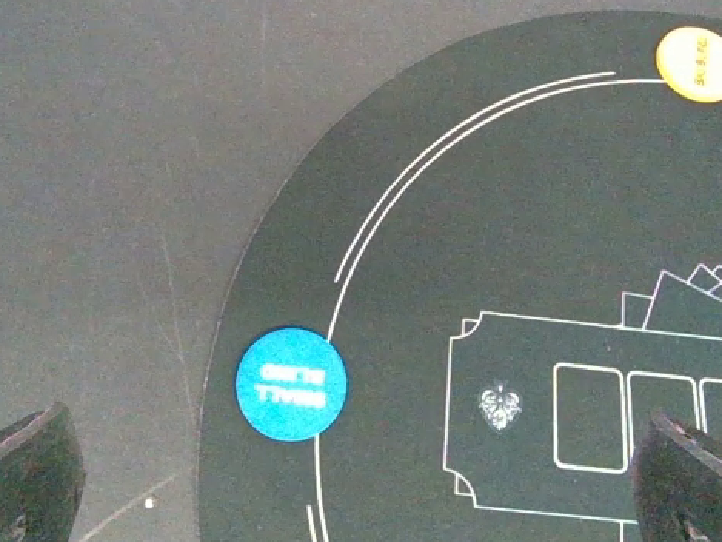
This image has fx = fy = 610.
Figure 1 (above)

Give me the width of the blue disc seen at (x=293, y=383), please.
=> 48 mm
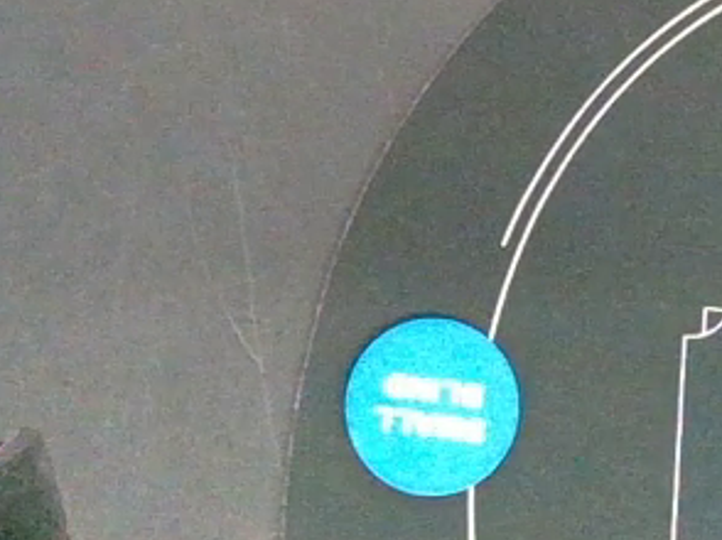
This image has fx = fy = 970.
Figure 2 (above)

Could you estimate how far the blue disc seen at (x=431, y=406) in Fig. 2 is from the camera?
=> 270 mm
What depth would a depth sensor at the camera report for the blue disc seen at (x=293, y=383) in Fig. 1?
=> 266 mm
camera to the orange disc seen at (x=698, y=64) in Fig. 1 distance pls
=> 347 mm
